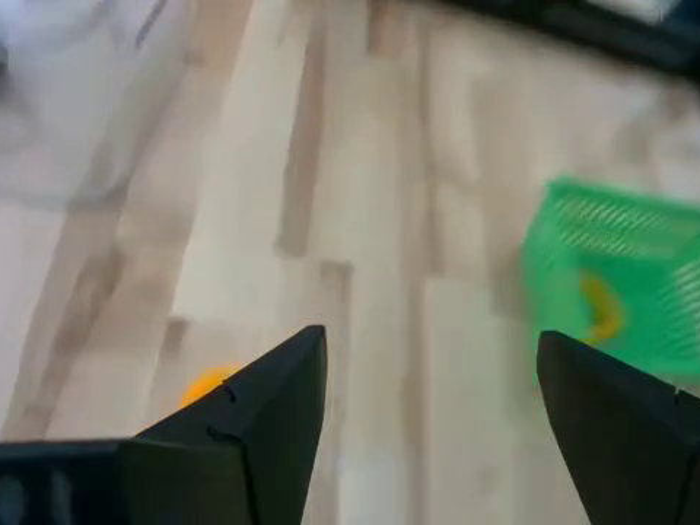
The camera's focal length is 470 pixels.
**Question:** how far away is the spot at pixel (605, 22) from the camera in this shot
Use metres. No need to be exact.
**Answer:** about 0.45 m

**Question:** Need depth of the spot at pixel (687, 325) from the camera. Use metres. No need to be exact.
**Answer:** about 0.30 m

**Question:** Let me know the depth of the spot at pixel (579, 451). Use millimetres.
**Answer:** about 83 mm

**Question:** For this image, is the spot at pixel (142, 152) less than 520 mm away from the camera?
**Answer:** yes

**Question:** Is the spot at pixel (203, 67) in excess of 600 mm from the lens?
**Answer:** no

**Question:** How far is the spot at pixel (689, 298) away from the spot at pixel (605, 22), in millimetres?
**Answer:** about 301 mm

